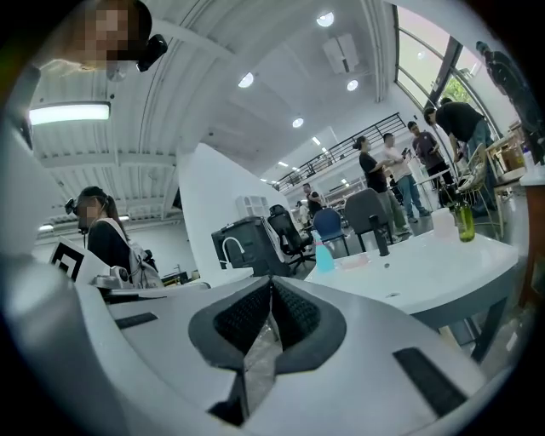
Q1. Work out how far pixel 279,211 is from the camera's viewpoint.
(A) 192 cm (B) 401 cm
A1. A

Q2. How much greater is the camera distance to pixel 299,158 than to pixel 175,198?
(A) 1418 cm (B) 422 cm (C) 773 cm
A2. B

Q3. How much deeper does pixel 243,148 sit in the image than pixel 209,134?
(A) 35 cm (B) 151 cm (C) 73 cm (D) 17 cm
A3. B

Q4. Tell me the distance from the viewpoint to pixel 220,215.
(A) 94 cm (B) 155 cm (C) 420 cm (D) 255 cm
A4. D

Q5. At what distance from the camera does pixel 236,186 appear?
(A) 329 cm (B) 197 cm
A5. A

Q6. How far is it from pixel 220,215 over to pixel 209,134?
(A) 692 cm (B) 1123 cm (C) 426 cm
A6. C

